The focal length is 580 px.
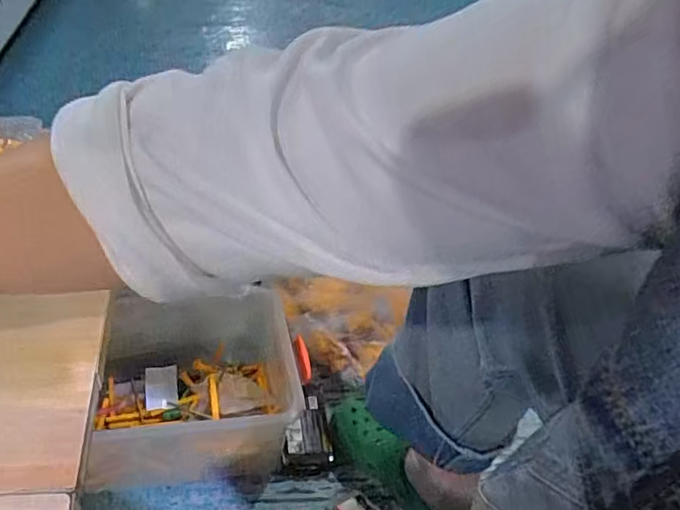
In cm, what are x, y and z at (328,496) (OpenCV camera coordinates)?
(-1.7, 32.8, 77.2)

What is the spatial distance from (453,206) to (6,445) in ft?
0.85

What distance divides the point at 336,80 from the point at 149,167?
0.08m

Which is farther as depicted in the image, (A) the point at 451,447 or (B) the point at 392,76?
(A) the point at 451,447

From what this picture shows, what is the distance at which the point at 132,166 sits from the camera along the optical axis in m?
0.23

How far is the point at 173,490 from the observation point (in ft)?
2.44

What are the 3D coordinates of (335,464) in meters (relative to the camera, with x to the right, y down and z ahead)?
(-0.008, 0.291, 0.794)

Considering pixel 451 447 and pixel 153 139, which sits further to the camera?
pixel 451 447

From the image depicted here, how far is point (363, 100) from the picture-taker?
0.22 meters

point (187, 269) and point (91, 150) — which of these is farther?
point (187, 269)

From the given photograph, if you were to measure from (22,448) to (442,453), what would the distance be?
0.46 metres

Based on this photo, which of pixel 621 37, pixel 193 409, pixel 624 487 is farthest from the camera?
pixel 193 409

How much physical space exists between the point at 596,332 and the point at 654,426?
0.816 ft

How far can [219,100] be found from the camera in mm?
231

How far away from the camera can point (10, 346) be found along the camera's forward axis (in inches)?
13.34

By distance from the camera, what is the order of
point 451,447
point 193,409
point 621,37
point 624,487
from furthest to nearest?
point 193,409 → point 451,447 → point 624,487 → point 621,37

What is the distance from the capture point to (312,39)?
242 mm

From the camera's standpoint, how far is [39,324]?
356 mm

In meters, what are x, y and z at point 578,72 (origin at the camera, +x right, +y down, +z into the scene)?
(0.066, -0.052, 0.192)

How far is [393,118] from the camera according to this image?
215 mm

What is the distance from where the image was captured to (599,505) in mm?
270

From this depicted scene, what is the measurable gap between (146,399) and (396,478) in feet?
1.18

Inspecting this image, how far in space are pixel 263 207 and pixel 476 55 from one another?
90 mm
